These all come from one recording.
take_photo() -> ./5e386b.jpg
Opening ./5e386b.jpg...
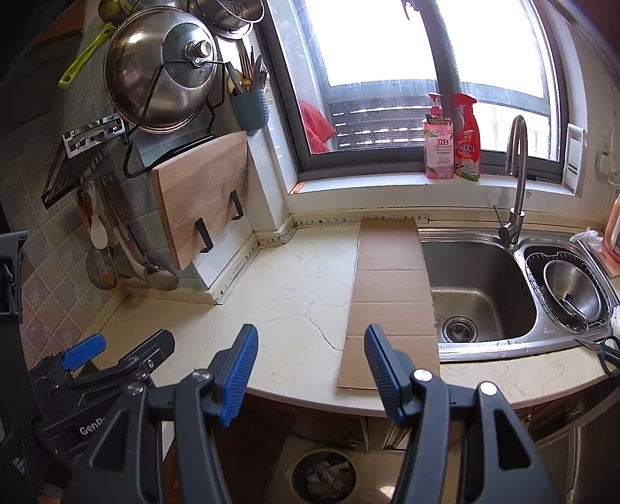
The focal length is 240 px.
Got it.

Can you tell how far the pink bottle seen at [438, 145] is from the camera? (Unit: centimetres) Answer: 54.4 centimetres
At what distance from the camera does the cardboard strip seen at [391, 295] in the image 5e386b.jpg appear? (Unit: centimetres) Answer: 45.1 centimetres
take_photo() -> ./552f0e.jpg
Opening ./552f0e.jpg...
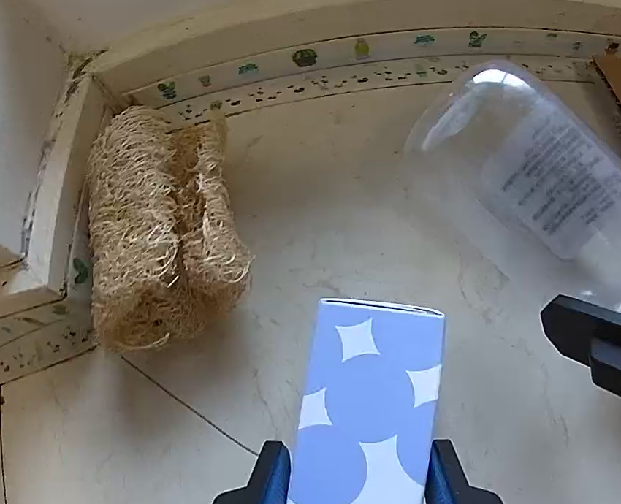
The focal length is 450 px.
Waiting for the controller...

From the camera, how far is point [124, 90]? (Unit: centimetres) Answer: 17.8 centimetres
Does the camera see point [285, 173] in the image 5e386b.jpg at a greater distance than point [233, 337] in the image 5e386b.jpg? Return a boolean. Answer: True
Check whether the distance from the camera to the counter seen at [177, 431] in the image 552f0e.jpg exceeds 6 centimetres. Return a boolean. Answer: True
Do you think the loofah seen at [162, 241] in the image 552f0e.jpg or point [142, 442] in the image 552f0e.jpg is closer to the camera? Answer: The loofah seen at [162, 241] in the image 552f0e.jpg
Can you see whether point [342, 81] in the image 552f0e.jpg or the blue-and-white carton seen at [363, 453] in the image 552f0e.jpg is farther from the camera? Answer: Point [342, 81] in the image 552f0e.jpg
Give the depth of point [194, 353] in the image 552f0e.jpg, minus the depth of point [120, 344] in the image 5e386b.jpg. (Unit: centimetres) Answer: -37.4 centimetres
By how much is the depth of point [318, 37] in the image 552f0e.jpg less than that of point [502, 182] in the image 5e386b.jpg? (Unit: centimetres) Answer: 35.3 centimetres
